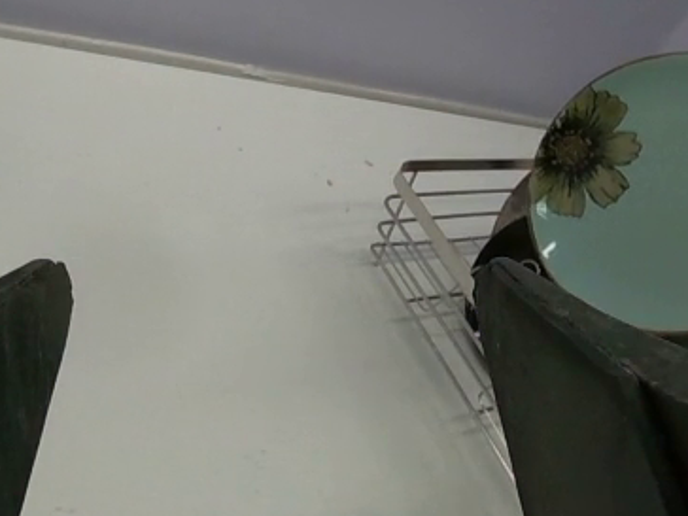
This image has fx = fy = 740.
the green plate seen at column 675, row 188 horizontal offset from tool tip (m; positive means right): 0.26
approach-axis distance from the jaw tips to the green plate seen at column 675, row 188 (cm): 23
